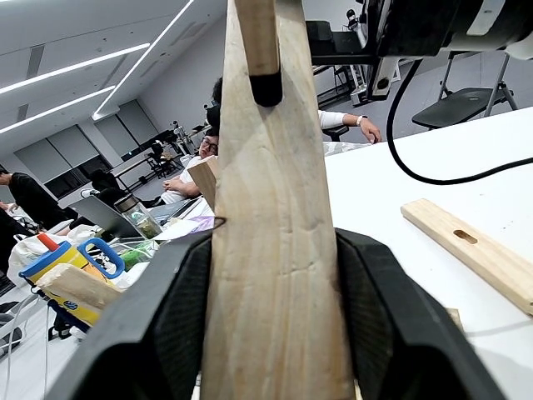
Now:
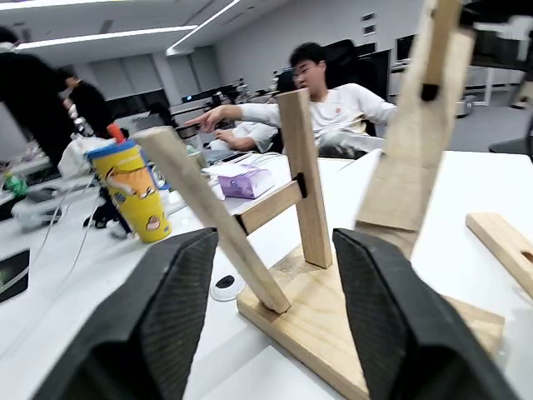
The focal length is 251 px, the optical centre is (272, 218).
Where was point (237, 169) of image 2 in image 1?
[189, 224]
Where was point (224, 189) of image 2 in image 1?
hidden
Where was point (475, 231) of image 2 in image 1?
[413, 222]
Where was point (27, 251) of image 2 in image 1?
out of view
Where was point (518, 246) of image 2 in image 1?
[450, 226]
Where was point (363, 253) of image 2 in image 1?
on the gripper
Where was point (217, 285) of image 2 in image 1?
hidden
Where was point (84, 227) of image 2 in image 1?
[49, 339]
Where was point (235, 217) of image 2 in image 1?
hidden
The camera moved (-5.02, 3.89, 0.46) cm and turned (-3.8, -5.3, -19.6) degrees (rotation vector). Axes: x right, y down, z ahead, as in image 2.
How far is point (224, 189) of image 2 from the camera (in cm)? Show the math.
Same point in image 1: hidden, so can't triangulate
Depth by eye ≈ 69.4 cm
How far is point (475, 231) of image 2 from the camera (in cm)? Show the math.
Same point in image 1: (413, 222)
Lens distortion: small
Without the rotation = (413, 222) rotated by (3.8, 5.3, 19.6) degrees = (437, 259)
Shift in x = 437 - 475 = -38 px
Pixels from centre = 437 - 272 = 165 px
Depth = (focal length × move right - pixels from centre × move ahead) / shift = (251 × (-5.02) - 165 × 0.46) / (-38) = (-1260.02 - 75.9) / (-38) = -1335.92 / (-38) = 35.2 cm
